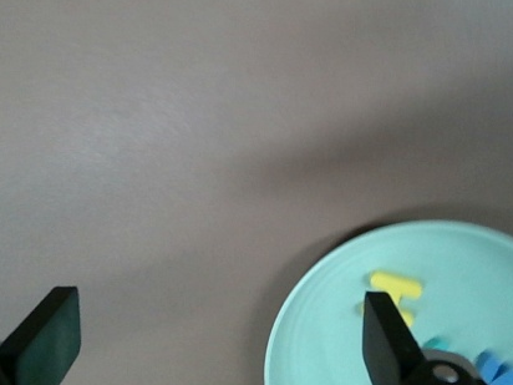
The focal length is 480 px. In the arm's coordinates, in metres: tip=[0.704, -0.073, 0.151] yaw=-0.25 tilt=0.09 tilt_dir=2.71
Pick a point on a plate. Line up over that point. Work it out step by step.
Plate: pixel (493, 295)
Spot straight below the gripper: (257, 210)
Gap right in the image ≈ 0.149 m
Gap up in the image ≈ -0.055 m
Image right, in the arm's axes = (cos(yaw), sin(yaw)) = (cos(-0.25), sin(-0.25)) = (0.969, -0.247)
Image up, in the arm's axes = (-sin(yaw), cos(yaw)) = (0.247, 0.969)
Move = gap right * image right + gap up * image up = 0.149 * (0.969, -0.247) + (-0.055) * (0.247, 0.969) = (0.131, -0.090) m
Target = tip + move = (0.704, -0.073) + (0.131, -0.090) = (0.835, -0.163) m
Length of the move = sqrt(0.131^2 + (-0.090)^2) = 0.159 m
Lined up already (within 0.02 m)? 0.159 >= 0.02, so no
